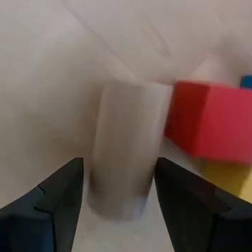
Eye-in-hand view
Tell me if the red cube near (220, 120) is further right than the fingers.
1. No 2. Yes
2
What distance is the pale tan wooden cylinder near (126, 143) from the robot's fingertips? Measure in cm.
2.2 cm
